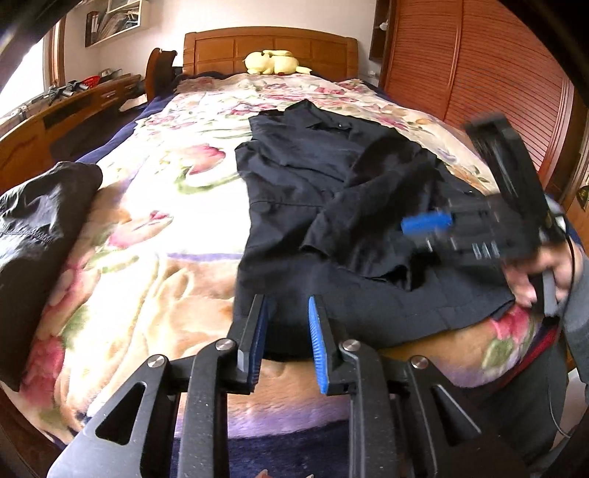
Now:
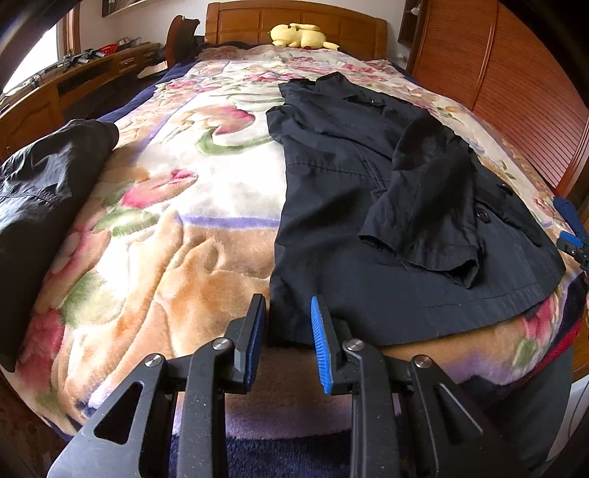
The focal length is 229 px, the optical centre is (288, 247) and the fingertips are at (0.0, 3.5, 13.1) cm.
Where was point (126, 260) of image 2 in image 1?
[114, 294]
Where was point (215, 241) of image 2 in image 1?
[186, 271]
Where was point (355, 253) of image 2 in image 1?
[310, 271]
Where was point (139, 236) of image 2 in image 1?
[124, 272]
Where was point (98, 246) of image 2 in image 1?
[89, 282]
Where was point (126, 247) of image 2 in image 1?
[114, 282]
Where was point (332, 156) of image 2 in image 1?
[292, 190]
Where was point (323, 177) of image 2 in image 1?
[281, 212]
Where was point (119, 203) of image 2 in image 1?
[105, 243]
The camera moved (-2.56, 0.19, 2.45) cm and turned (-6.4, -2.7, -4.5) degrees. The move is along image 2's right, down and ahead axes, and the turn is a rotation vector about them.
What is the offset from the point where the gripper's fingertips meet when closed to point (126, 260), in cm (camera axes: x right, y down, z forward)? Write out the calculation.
Match in image 1: (114, 294)
Lens distortion: too large to triangulate
Depth ~ 14.2 cm
Right of the camera ~ -12.4 cm
Down from the camera ~ 1.1 cm
From the fingertips = (right, down, depth) - fingertips = (-12.4, 1.1, 14.2) - (0.0, 3.5, 13.1) = (-12.4, -2.4, 1.1) cm
Would the fingertips close on that exact spot? no
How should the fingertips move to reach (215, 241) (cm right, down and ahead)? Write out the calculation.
Match in image 1: (186, 271)
Lens distortion: too large to triangulate
Depth ~ 16.4 cm
Right of the camera ~ -5.5 cm
Down from the camera ~ -0.4 cm
From the fingertips = (right, down, depth) - fingertips = (-5.5, -0.4, 16.4) - (0.0, 3.5, 13.1) = (-5.5, -3.9, 3.3) cm
Would the fingertips close on that exact spot? no
